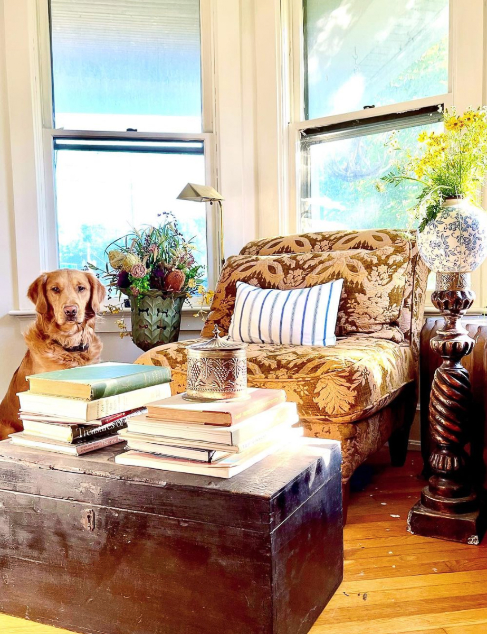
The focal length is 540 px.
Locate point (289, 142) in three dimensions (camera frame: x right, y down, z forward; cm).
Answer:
(28, -104, 321)

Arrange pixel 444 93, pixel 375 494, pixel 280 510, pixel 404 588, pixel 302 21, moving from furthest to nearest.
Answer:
pixel 302 21, pixel 444 93, pixel 375 494, pixel 404 588, pixel 280 510

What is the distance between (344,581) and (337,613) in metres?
0.16

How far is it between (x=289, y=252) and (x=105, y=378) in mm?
1648

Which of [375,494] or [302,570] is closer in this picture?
[302,570]

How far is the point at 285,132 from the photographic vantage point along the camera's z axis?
3.21 meters

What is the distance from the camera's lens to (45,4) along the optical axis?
320 cm

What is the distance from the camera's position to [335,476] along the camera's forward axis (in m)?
1.24

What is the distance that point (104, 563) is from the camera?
108 centimetres

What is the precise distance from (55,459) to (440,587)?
1.02 meters

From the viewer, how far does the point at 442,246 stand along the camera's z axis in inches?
61.7

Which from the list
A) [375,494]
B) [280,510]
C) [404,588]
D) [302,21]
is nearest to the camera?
[280,510]

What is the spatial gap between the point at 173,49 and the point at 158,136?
535mm

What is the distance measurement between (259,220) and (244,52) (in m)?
1.01

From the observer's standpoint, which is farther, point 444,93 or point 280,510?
point 444,93

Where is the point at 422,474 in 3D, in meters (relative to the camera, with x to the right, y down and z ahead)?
(0.74, 0.65, 2.21)

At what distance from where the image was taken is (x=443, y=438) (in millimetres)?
1705

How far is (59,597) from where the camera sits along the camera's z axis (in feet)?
3.77

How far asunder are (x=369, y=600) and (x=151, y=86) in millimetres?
3011

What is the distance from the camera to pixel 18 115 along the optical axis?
312 cm

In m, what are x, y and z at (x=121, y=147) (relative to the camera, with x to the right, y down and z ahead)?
(-0.75, -1.04, 3.32)

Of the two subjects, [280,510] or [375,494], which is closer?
[280,510]

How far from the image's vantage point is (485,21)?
252cm
